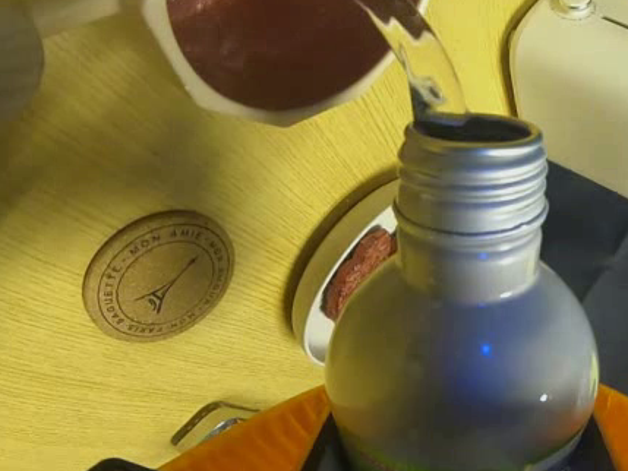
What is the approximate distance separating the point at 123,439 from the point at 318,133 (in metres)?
0.294

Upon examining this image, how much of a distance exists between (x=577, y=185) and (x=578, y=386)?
59.5cm

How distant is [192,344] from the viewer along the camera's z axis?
1.047ft

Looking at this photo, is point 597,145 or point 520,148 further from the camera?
point 597,145

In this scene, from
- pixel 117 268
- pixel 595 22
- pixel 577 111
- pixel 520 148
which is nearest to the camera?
pixel 520 148

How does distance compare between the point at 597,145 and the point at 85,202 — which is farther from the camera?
the point at 597,145

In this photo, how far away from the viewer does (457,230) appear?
0.080 meters

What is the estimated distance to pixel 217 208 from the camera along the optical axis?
26.8 cm

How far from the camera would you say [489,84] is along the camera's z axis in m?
0.380

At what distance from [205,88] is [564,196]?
0.609 m

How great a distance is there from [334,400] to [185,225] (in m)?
0.172

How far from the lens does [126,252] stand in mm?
239

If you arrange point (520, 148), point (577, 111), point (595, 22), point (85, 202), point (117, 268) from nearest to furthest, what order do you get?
point (520, 148)
point (85, 202)
point (117, 268)
point (595, 22)
point (577, 111)

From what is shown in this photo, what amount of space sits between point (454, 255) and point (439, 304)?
13 millimetres

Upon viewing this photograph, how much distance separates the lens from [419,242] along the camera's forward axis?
0.087 metres

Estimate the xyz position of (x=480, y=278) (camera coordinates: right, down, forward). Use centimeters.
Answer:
(3.0, 0.9, 8.4)

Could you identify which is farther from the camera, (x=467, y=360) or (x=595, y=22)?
(x=595, y=22)

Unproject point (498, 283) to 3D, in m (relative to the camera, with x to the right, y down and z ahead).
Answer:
(0.034, 0.011, 0.084)

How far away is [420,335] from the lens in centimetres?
8.9

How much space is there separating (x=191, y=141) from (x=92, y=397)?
197 mm

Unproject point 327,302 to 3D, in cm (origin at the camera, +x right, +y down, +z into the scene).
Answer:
(0.8, 5.6, 35.1)

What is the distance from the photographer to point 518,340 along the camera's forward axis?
0.084 meters

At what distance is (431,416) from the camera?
8.8cm
